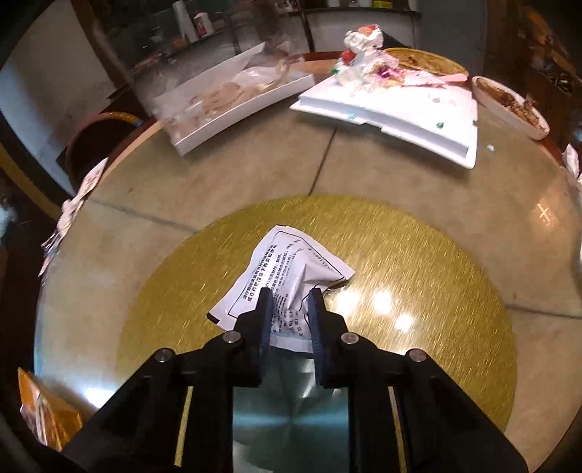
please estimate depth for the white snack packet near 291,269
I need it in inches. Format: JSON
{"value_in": 4.8}
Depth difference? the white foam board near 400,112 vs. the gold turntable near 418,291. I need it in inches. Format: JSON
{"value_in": 2.5}
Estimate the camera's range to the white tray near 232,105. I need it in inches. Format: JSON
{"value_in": 9.9}
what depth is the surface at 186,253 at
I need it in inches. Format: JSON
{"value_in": 6.9}
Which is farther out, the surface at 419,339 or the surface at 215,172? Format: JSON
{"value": "surface at 215,172"}
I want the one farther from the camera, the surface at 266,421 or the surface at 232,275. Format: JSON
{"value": "surface at 232,275"}
